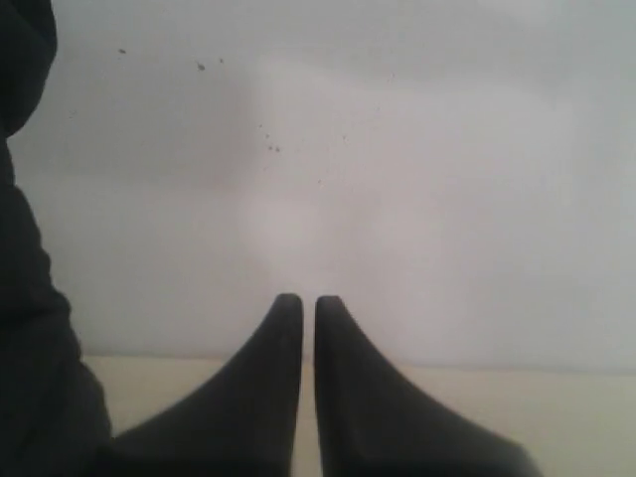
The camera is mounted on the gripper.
Prompt: Verify: pixel <600, 112> has smaller depth from the camera than pixel <70, 358>.
Response: no

Prompt: Which has the larger depth value, pixel <570, 18> or pixel <67, 413>?
Response: pixel <570, 18>

Prompt: Can you measure pixel <191, 304> to the white wall at <446, 198>? Measure in m.
Response: 0.379 m

Prompt: Report the depth value at the white wall at <446, 198>. Measure in m.
Response: 0.680 m

